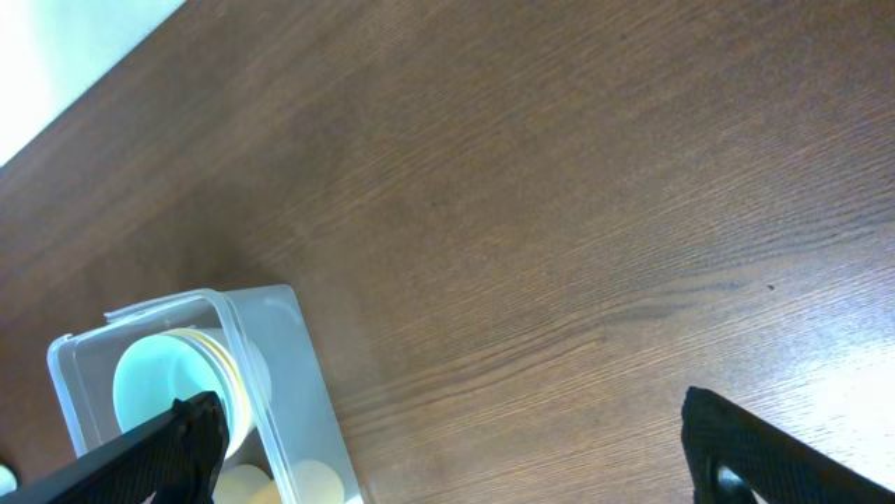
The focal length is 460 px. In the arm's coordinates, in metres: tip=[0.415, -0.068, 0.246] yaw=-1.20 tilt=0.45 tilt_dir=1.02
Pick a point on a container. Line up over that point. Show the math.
Container: at (294, 440)
Spot straight below the gripper: (542, 274)
Error right in the picture: about -0.170 m
Error up in the picture: about -0.124 m
Picture right, in the arm's axes = (cos(yaw), sin(yaw)) = (cos(-1.20), sin(-1.20)) = (0.362, -0.932)
Picture up, in the arm's axes = (-sin(yaw), cos(yaw)) = (0.932, 0.362)
Move = error right * picture right + error up * picture up = -0.170 * (0.362, -0.932) + (-0.124) * (0.932, 0.362) = (-0.177, 0.114) m
New position = tip + move = (0.415, -0.068) + (-0.177, 0.114) = (0.238, 0.046) m
Distance to move = sqrt((-0.177)^2 + 0.114^2) = 0.211 m
Already lined up (within 0.02 m)? 0.211 >= 0.02, so no
